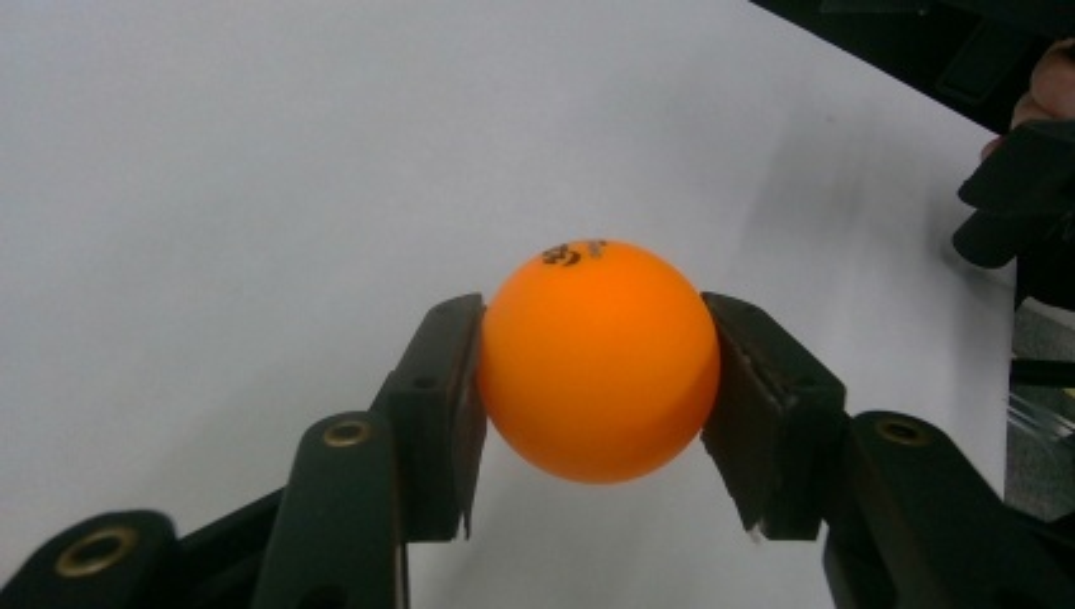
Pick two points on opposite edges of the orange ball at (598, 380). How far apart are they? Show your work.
Actual span ≈ 3.3 cm
Edge pixels: (598, 242), (598, 480)
Span in pixels = 480 - 242 = 238 px
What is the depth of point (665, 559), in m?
0.154
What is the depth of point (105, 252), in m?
0.165
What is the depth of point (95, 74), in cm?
20.0
